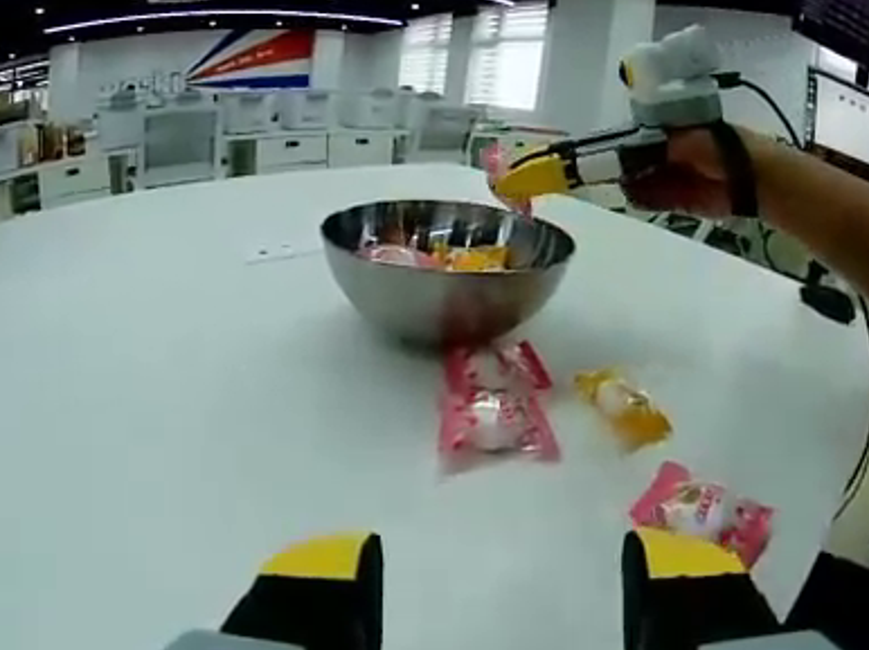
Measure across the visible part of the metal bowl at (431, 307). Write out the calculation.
True span ≈ 15.8 cm
Edges: (332, 273), (561, 273)
Span in pixels = 561 − 332 = 229 px
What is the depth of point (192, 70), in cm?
568.2
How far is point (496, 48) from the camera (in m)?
5.457
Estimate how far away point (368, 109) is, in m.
2.430
